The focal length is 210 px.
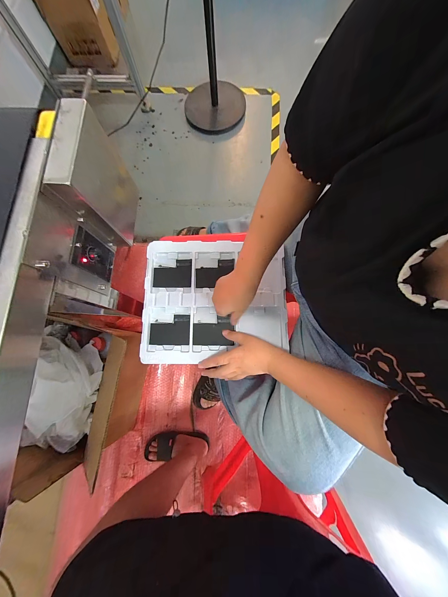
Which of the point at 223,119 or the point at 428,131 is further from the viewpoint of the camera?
the point at 223,119

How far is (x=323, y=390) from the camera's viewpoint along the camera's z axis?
0.310 meters

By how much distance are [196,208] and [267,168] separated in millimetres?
436

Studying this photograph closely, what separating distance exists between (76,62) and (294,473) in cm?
221.5

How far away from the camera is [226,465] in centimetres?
68.6

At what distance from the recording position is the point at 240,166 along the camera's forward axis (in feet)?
3.741

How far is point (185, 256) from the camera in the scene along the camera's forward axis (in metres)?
0.500

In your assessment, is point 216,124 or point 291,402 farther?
point 216,124

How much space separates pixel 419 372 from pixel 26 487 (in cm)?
78.7

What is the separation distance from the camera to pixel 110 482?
79.5 cm

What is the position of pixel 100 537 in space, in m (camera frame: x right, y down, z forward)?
(-0.272, 0.524, 0.448)

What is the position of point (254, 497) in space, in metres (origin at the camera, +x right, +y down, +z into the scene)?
(0.113, 0.751, 0.781)

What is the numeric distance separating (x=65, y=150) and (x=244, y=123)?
1.241 meters

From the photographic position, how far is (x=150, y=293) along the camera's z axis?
0.473 m

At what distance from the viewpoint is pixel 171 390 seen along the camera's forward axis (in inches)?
35.20

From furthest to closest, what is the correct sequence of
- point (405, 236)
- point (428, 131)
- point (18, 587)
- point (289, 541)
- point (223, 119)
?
point (223, 119)
point (18, 587)
point (289, 541)
point (405, 236)
point (428, 131)

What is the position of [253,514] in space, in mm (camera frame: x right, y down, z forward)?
(59, 444, 425)

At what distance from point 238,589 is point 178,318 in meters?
0.434

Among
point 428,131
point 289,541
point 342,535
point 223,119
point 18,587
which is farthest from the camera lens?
point 223,119

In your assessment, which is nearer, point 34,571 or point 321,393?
point 321,393

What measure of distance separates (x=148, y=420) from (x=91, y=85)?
5.609ft

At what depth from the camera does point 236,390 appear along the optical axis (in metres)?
0.544

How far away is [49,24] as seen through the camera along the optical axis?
1.140 m
